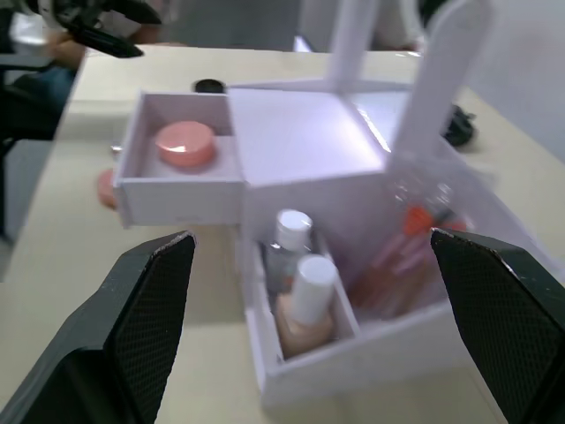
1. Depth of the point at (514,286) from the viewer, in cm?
Maybe 6.7 cm.
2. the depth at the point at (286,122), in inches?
The depth is 12.8 in.
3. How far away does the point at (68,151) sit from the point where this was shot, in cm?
Approximately 43.6 cm.
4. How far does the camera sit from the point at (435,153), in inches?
Close to 10.6 in.
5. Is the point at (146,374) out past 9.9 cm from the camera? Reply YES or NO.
NO.
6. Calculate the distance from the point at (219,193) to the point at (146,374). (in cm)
21.2 cm or so.
